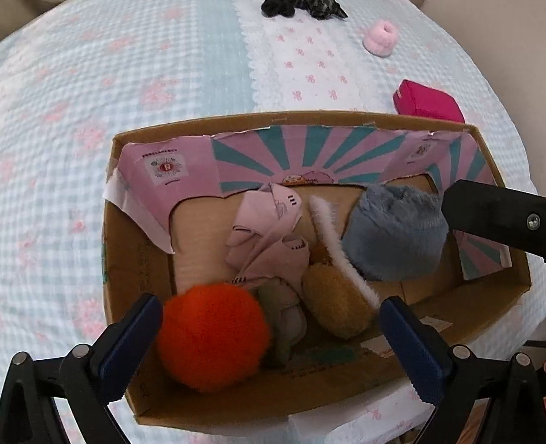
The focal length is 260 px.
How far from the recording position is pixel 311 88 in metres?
0.309

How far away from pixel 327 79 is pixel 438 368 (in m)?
0.357

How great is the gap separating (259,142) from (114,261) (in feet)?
0.424

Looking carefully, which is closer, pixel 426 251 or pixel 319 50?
pixel 426 251

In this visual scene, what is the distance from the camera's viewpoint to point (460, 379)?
2.09 inches

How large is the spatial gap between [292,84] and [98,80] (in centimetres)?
28.8

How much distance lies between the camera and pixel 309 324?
215 mm

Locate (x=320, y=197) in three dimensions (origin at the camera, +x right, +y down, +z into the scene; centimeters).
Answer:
(4.7, -2.4, 25.2)

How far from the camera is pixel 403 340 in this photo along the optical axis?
87 millimetres

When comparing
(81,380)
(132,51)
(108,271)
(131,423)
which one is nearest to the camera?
(81,380)

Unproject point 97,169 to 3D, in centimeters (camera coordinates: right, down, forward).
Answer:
(-20.1, -6.1, 24.3)

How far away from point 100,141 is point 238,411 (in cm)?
31.0

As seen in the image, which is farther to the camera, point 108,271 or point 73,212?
point 73,212

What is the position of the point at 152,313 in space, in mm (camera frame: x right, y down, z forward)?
(-52, 39, 98)

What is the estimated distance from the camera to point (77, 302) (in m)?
0.198

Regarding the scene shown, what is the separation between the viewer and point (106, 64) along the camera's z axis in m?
0.287

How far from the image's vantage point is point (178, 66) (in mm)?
296

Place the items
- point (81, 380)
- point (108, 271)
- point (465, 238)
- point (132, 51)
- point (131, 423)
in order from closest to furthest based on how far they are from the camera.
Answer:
point (81, 380) < point (108, 271) < point (131, 423) < point (465, 238) < point (132, 51)

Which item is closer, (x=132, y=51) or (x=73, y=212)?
(x=73, y=212)

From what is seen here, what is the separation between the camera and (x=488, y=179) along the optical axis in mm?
193

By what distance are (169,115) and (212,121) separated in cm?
15.4

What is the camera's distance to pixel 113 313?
115 mm

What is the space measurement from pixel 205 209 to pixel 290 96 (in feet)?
0.591
